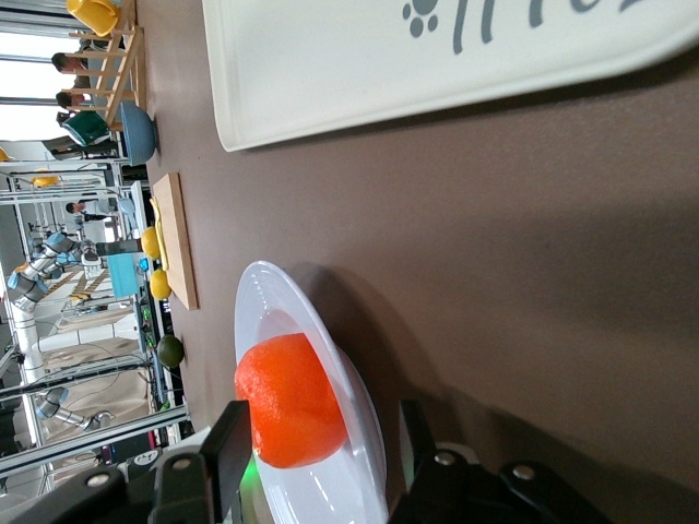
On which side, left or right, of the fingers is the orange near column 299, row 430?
left
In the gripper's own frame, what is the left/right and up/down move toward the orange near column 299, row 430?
left by 15 mm, down by 29 mm
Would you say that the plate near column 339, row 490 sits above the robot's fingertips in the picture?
no
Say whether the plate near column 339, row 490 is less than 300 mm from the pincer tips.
yes
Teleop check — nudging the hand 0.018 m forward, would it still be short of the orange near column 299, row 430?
yes
